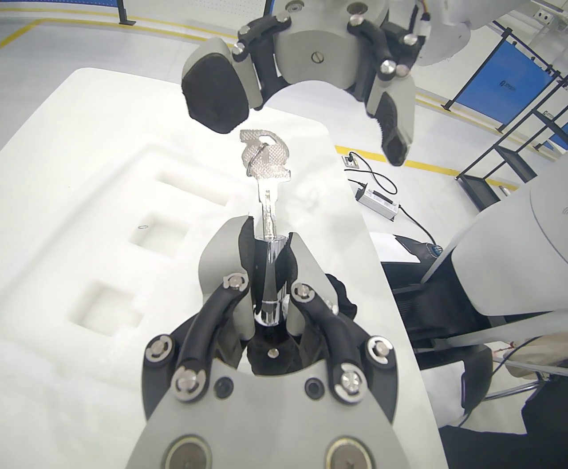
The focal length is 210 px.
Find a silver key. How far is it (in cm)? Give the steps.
Position in the image: (265, 160)
Edges: (263, 130), (273, 238)
Span in the image = √((273 - 263)² + (238 - 130)²) = 108 px
Actual span ≈ 6.4 cm
Depth = focal length · actual span / span in the image = 210 · 6.4 / 108 = 12.4 cm
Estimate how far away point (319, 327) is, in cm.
7.6
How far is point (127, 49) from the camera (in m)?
1.72
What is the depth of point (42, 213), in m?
0.24
